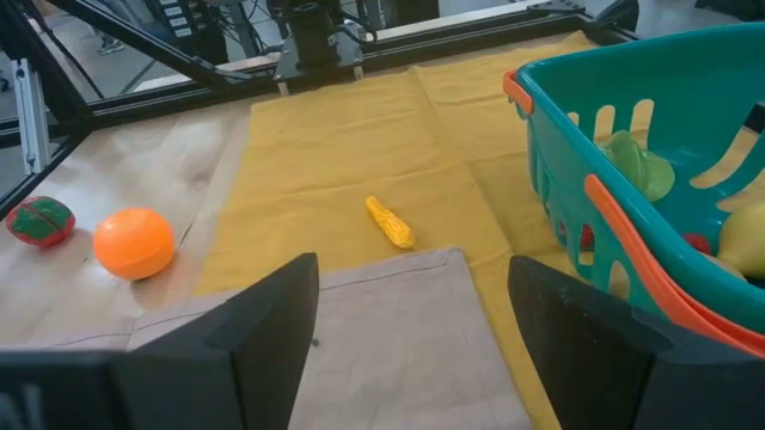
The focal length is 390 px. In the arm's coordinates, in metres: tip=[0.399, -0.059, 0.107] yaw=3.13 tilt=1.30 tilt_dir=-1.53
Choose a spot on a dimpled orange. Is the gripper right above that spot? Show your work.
Dimpled orange: at (134, 246)
Where the gripper would land: below the image
Error right in the image ≈ -0.206 m
Error up in the image ≈ 0.133 m
Image right, in the arm's axes = (cos(yaw), sin(yaw)) = (cos(3.13), sin(3.13)) = (-1.000, 0.012)
Image up, in the arm's axes = (-sin(yaw), cos(yaw)) = (-0.012, -1.000)
Move = error right × image right + error up × image up = -0.206 × (-1.000, 0.012) + 0.133 × (-0.012, -1.000) = (0.204, -0.135) m
Target = tip + move = (0.399, -0.059) + (0.204, -0.135) = (0.603, -0.194) m
Length of the move = √(0.204² + (-0.135)²) = 0.245 m
Lined up (within 0.02 m)? 0.245 ≥ 0.02, so no
